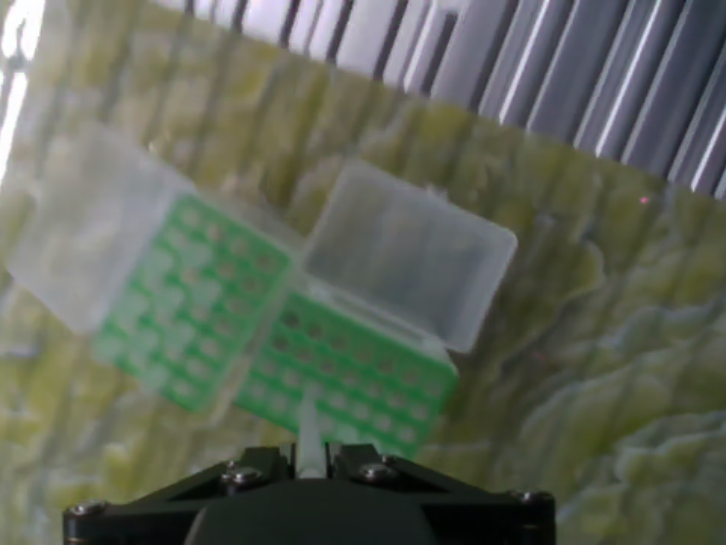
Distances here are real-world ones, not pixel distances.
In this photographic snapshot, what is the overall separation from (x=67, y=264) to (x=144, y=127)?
5.19 inches

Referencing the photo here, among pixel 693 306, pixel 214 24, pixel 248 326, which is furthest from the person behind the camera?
pixel 693 306

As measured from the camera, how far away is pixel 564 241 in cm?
55.8

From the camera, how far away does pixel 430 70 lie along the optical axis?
53.9 centimetres

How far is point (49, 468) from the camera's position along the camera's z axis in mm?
591

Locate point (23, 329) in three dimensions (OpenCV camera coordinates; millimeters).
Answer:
(-291, 49, 572)

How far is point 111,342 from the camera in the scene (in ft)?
1.408

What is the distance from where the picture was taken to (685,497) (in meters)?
0.593

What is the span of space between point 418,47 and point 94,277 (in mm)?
324

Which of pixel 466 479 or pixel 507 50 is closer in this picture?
pixel 507 50

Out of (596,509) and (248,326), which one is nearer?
(248,326)

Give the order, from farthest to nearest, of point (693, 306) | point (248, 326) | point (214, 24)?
point (693, 306)
point (214, 24)
point (248, 326)

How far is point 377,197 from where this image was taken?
0.551m

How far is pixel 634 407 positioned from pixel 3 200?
550 millimetres

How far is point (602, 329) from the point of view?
57.0cm

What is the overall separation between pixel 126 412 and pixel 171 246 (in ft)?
0.750

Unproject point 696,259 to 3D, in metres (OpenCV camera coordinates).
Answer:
(0.263, -0.010, 0.560)

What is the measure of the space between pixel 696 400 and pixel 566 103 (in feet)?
0.866

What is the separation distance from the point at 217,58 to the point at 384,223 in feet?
0.613

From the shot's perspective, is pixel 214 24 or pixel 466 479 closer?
pixel 214 24

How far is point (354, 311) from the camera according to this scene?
0.441 metres

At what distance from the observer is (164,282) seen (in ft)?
1.389

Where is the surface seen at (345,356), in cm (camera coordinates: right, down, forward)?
(-1.1, 5.4, 43.7)
